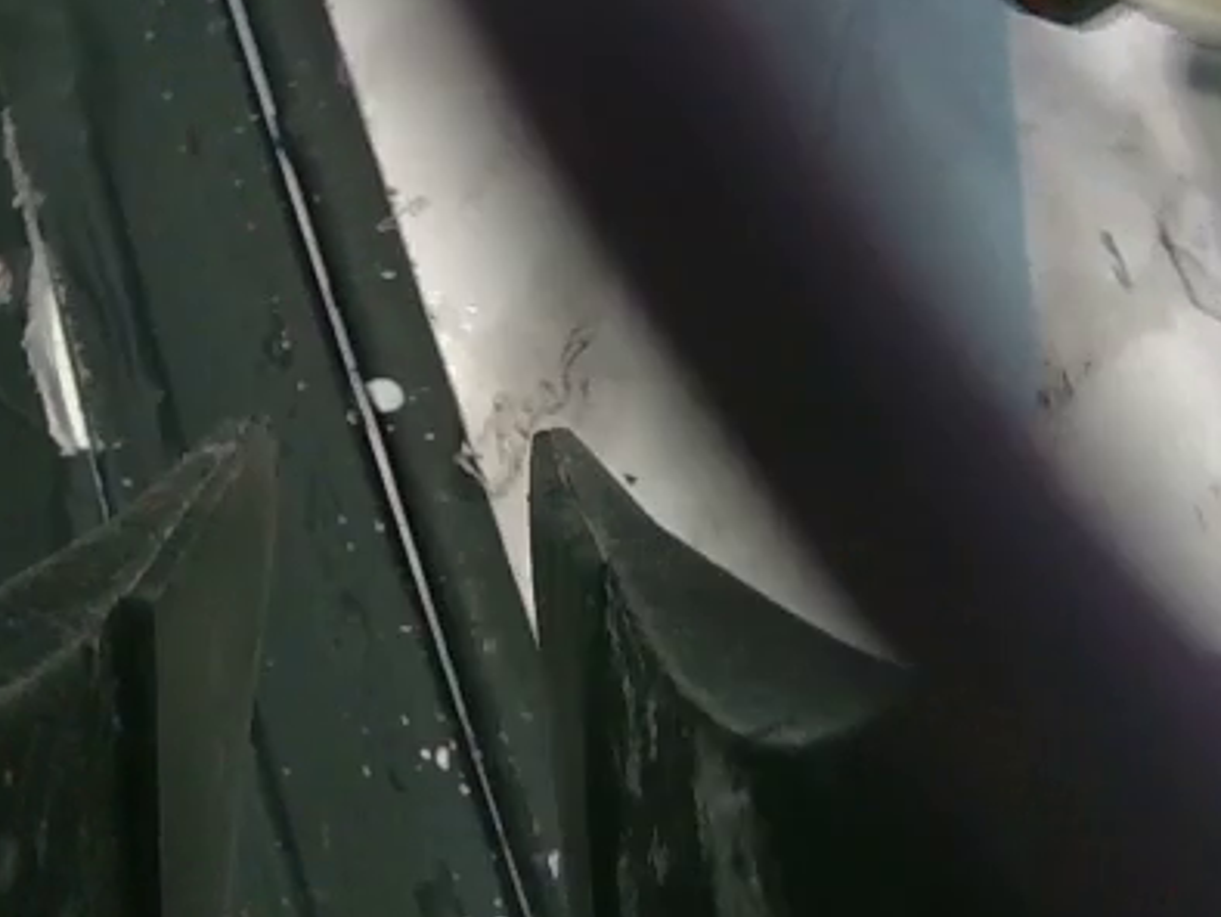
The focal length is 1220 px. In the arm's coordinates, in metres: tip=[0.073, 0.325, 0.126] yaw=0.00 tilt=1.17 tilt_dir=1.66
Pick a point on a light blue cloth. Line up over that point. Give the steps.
Light blue cloth: pixel (900, 66)
Going straight down, the gripper lands at: (533, 542)
Error right in the image: about 0.084 m
Error up in the image: about 0.098 m
Image right, in the arm's axes = (cos(yaw), sin(yaw)) = (cos(0.00), sin(0.00)) = (1.000, 0.000)
Image up, in the arm's axes = (-sin(yaw), cos(yaw)) = (0.000, 1.000)
Move = error right * image right + error up * image up = 0.084 * (1.000, 0.000) + 0.098 * (0.000, 1.000) = (0.084, 0.098) m
Target = tip + move = (0.073, 0.325) + (0.084, 0.098) = (0.157, 0.423) m
Length of the move = sqrt(0.084^2 + 0.098^2) = 0.129 m
Lined up to begin with (within 0.02 m)? 0.129 >= 0.02, so no
